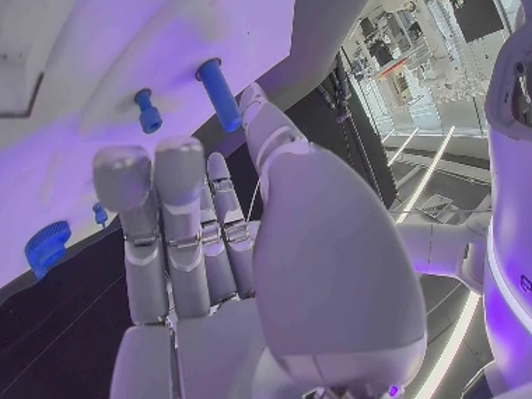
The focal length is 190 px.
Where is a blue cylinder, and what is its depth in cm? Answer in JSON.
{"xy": [227, 111], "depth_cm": 12.3}
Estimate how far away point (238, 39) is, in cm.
12.8
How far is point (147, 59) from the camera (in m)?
0.081
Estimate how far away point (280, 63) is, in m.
0.232
